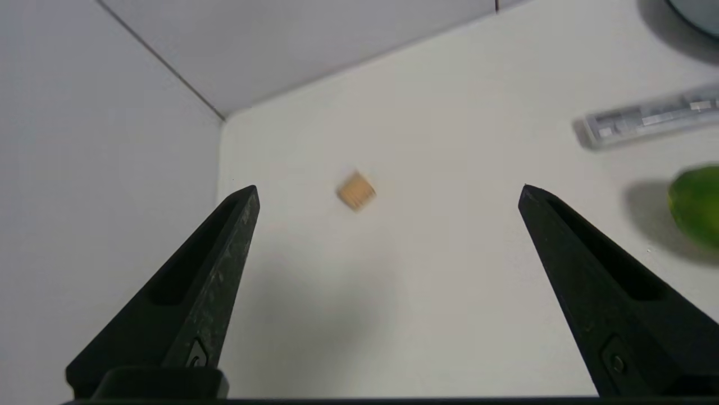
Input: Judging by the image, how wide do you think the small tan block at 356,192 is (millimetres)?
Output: 36 millimetres
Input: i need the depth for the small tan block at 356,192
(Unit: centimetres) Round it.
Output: 39 centimetres
